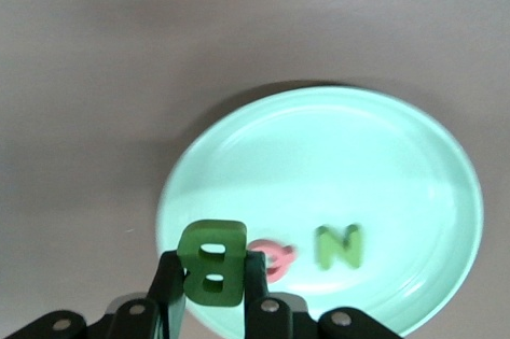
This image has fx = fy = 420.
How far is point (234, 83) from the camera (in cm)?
25.3
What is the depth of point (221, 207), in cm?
27.7
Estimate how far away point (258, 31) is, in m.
0.24
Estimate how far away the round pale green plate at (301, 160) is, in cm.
25.9
